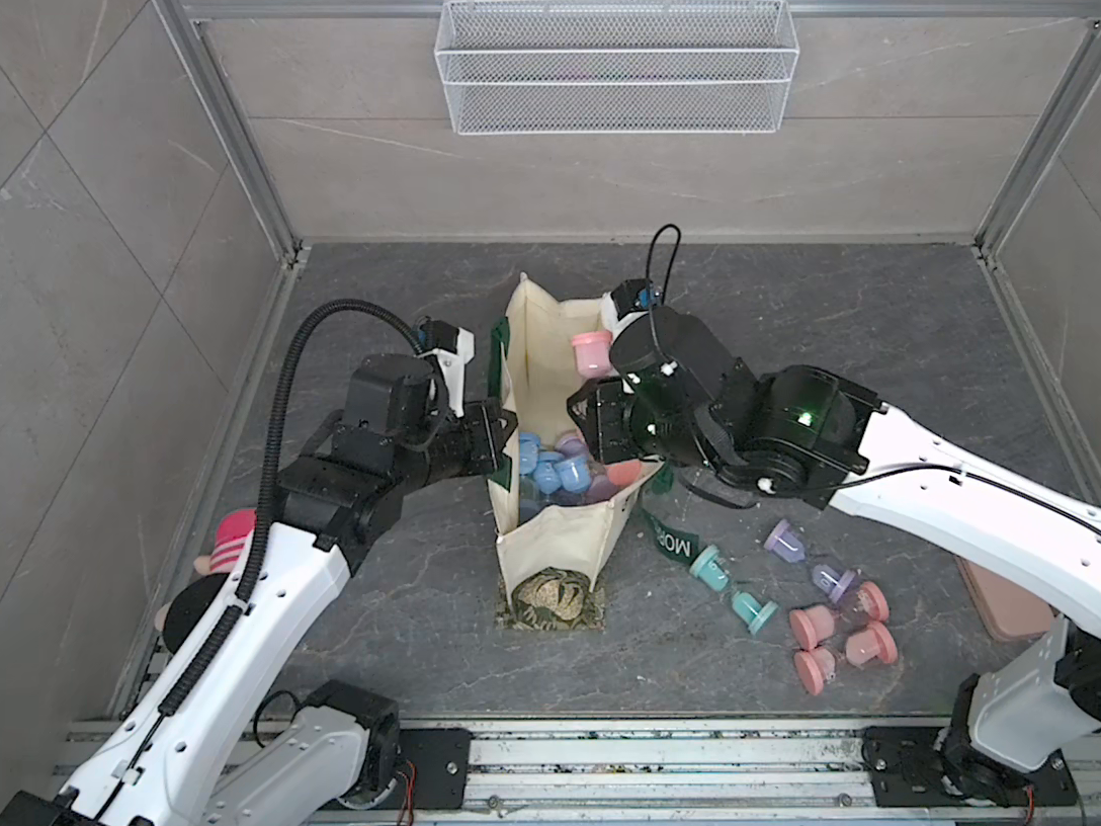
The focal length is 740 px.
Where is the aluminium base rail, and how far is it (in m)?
(890, 779), 0.743 m
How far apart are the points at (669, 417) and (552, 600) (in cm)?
42.7
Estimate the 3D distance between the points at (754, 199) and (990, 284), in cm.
41.0
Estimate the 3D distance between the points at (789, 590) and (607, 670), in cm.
23.2
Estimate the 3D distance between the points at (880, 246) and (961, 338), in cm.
21.3
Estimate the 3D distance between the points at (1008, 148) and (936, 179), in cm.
11.2
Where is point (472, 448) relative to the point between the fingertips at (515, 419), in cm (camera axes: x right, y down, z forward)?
-2.8, 1.2, -9.9
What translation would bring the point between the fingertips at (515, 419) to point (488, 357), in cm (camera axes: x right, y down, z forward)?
-4.1, -6.0, 7.6
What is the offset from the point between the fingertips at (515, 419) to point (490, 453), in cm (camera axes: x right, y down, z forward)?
-1.0, 1.5, -10.8
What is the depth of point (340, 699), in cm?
66.5
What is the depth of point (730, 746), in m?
0.77
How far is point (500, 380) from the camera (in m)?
0.82
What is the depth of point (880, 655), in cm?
81.1
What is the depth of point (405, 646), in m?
0.83
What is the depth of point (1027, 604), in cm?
83.9
